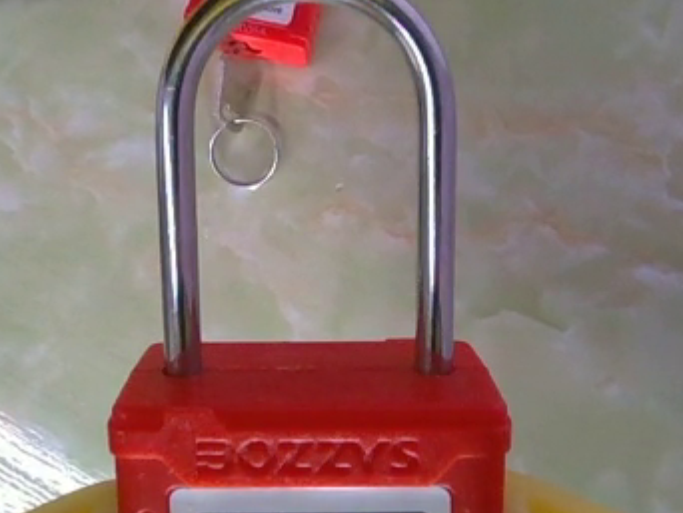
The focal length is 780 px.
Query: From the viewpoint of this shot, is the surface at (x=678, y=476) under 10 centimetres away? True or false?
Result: false
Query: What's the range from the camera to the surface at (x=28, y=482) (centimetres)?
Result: 24.7 centimetres
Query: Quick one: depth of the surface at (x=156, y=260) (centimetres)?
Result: 24.9 centimetres
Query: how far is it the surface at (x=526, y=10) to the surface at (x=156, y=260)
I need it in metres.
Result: 0.143 metres
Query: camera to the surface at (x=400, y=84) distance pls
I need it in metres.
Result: 0.249 metres
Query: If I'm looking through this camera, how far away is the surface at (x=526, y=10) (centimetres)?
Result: 24.8 centimetres
